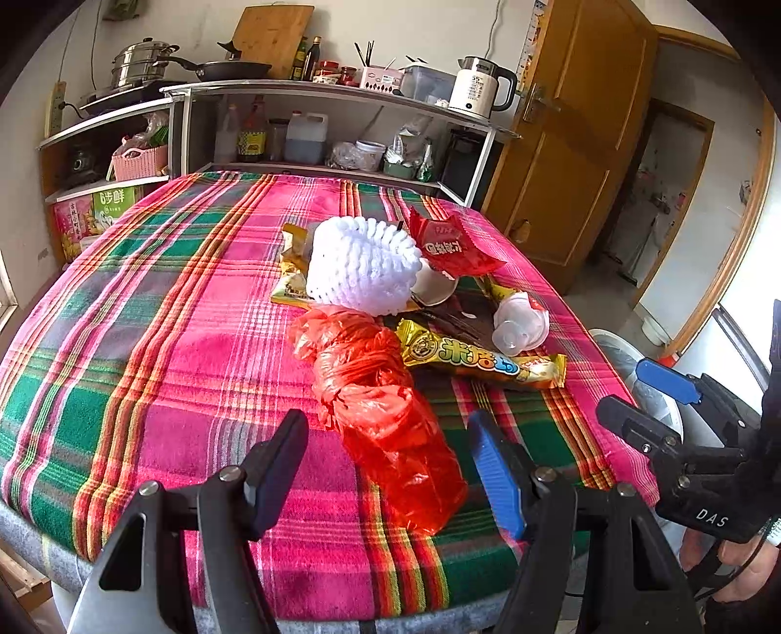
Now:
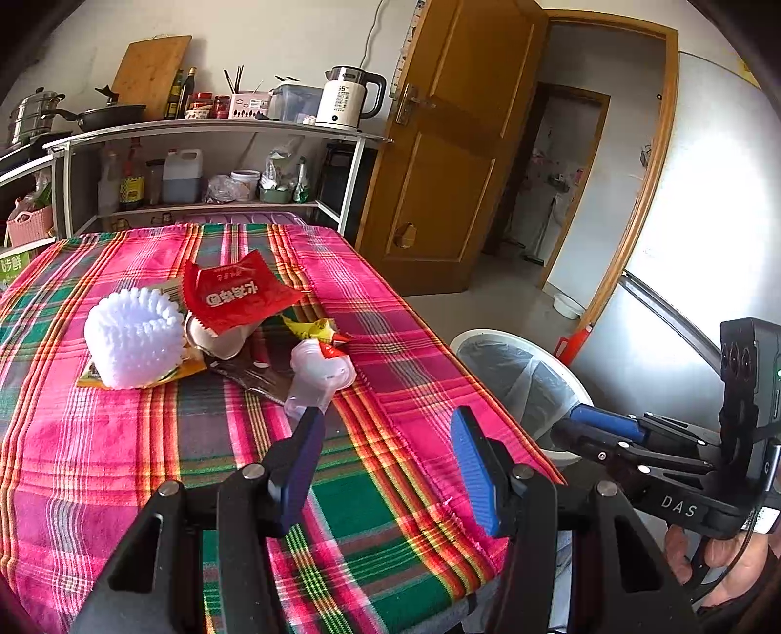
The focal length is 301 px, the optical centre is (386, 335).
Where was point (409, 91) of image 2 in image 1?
[536, 91]
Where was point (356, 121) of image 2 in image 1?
[488, 112]
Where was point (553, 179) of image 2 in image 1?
[656, 199]
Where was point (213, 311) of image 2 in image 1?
[431, 259]
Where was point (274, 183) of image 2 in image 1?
[400, 158]
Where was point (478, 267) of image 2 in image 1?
[577, 274]
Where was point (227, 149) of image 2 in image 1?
[353, 119]
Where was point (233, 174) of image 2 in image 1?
[359, 144]
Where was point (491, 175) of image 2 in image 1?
[604, 185]
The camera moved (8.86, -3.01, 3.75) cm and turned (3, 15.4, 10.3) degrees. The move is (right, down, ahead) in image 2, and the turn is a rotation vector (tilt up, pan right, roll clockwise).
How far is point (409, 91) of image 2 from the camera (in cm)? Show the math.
Match in image 1: (536, 91)
Lens distortion: too large to triangulate
Estimated depth ≈ 85.2 cm
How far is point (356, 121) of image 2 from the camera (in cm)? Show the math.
Match in image 1: (488, 112)
Lens distortion: too large to triangulate
Estimated depth ≈ 80.1 cm
